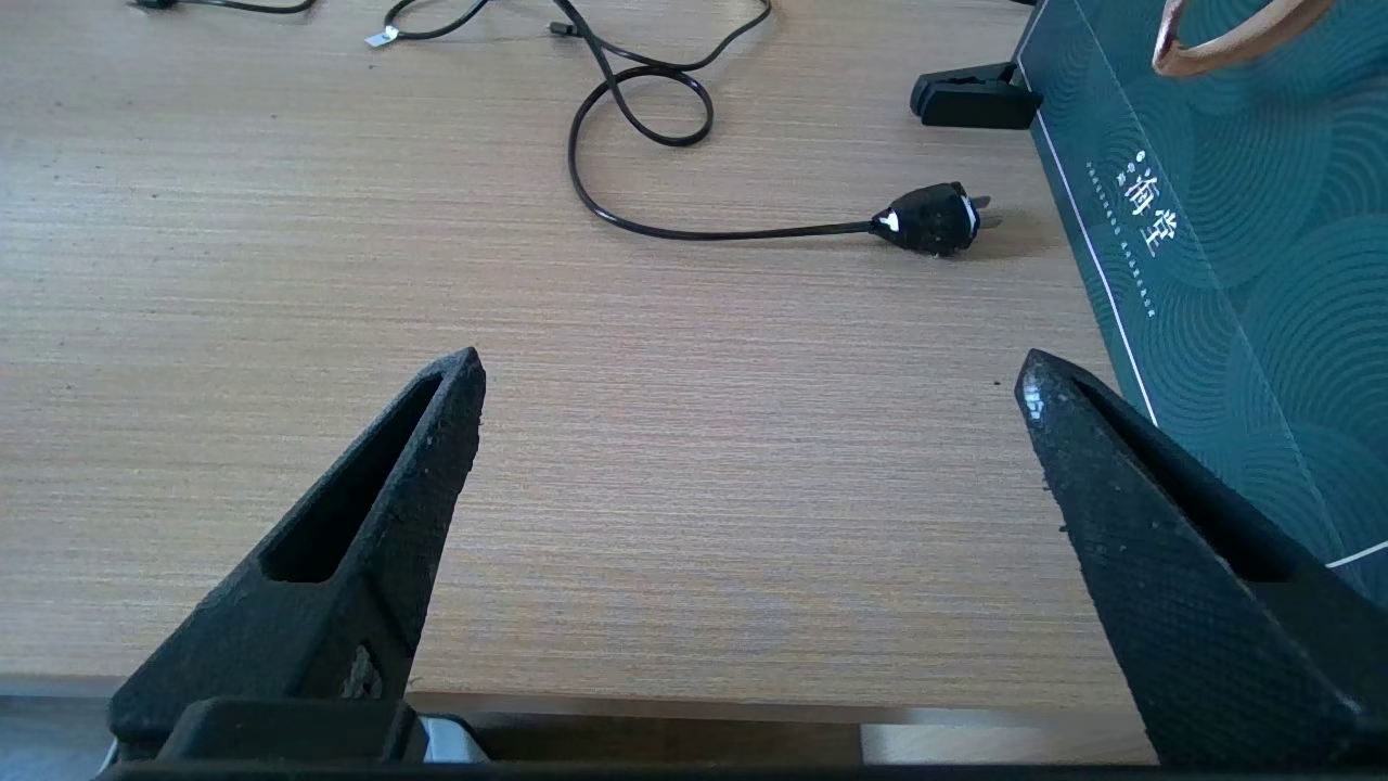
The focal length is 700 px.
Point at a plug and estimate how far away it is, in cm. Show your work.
Pixel: (927, 223)
Edges: (918, 189), (948, 254)
Apparent size = √((948 − 918)² + (254 − 189)²) = 72 px
Real size ≈ 3.6 cm
Depth = focal length × real size ÷ apparent size = 700 × 3.6 ÷ 72 = 35.0 cm
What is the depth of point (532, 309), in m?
0.324
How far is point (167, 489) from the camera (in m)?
0.270
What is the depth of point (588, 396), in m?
0.303
